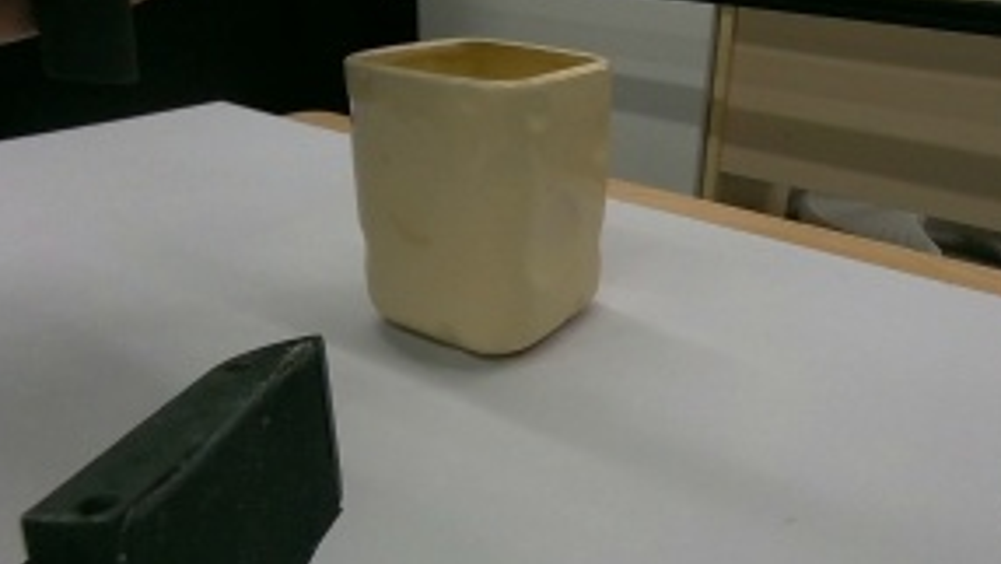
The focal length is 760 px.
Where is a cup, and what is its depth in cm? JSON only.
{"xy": [477, 113], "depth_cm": 25.7}
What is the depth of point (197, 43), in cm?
111.2
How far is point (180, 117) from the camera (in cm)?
61.6
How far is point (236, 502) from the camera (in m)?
0.070
